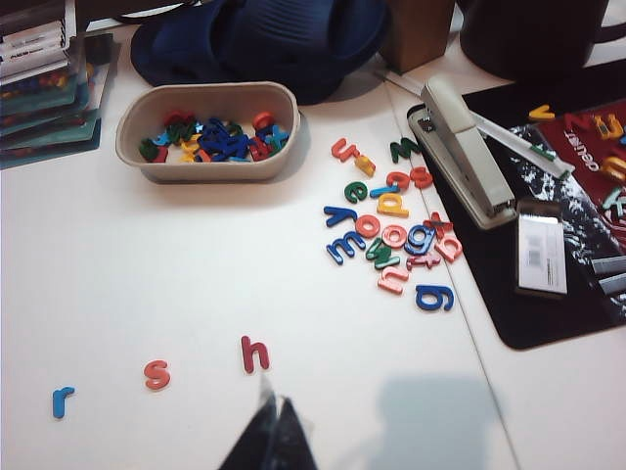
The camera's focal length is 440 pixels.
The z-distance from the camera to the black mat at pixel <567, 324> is 0.372 meters.
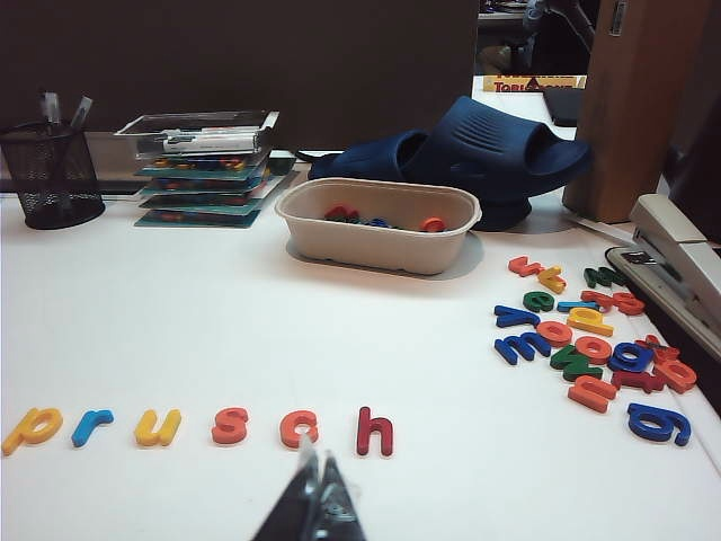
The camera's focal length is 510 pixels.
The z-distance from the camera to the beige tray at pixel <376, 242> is 0.444 meters.
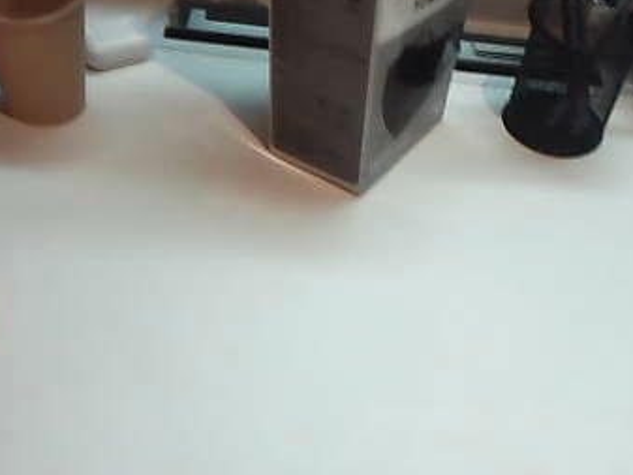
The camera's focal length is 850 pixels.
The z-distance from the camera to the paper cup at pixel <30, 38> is 0.569 meters.
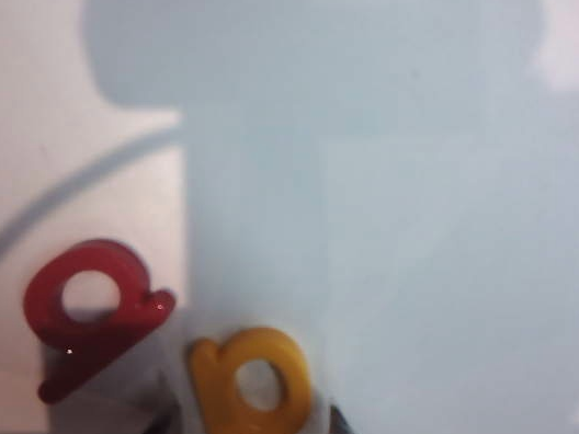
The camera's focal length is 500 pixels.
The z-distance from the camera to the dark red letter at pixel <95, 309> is 0.100 meters.
